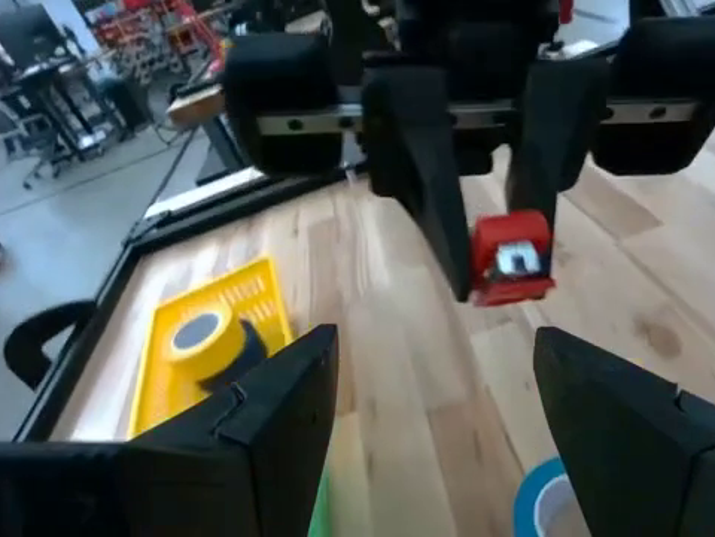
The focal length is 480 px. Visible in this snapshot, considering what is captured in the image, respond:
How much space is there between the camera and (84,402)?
45.5 centimetres

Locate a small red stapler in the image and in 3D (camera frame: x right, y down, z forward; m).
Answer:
[514,261], at (0.042, -0.002, 0.127)

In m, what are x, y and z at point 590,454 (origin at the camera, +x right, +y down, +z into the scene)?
(0.039, 0.031, 0.078)

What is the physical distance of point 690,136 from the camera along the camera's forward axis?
0.184 metres

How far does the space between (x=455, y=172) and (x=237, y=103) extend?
3.39 inches

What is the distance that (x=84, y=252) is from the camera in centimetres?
315.7

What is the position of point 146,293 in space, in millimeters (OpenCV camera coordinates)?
(-247, 29, 589)

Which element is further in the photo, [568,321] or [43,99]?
[43,99]

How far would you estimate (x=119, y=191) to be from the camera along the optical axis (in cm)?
391.2

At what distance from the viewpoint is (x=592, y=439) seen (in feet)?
0.252

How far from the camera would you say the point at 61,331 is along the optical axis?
21.25 inches

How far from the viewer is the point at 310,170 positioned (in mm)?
221

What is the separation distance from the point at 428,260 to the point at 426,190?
0.287 meters

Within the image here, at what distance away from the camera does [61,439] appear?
0.425 m

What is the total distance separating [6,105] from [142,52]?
1.303 m

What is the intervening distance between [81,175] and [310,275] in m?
4.924

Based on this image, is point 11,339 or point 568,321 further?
point 11,339

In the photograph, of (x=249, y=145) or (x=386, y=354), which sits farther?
(x=386, y=354)
